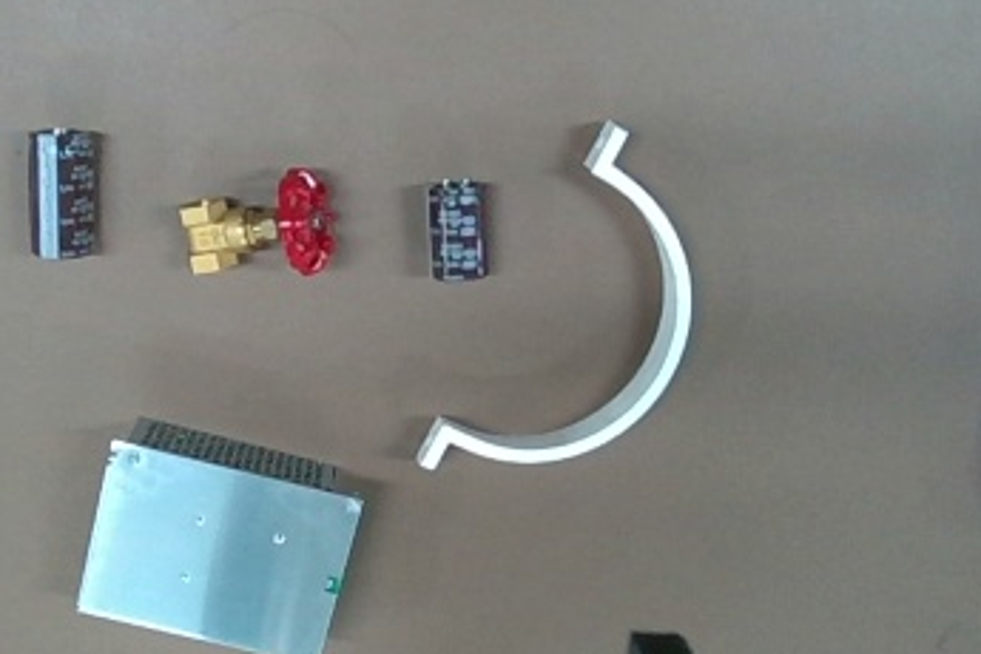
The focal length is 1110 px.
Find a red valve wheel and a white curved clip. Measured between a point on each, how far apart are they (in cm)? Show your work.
Red valve wheel: at (308, 223), depth ~ 52.2 cm
White curved clip: at (635, 399), depth ~ 56.4 cm
Gap in the image plane ~ 18.7 cm
Depth gap = 56.4 - 52.2 = 4.2 cm
Total distance = sqrt(gap in the image plane**2 + depth gap**2) = sqrt(18.7**2 + 4.2**2) = 19.2 cm
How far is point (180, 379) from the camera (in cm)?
58.5
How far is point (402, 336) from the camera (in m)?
0.58
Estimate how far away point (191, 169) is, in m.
0.56
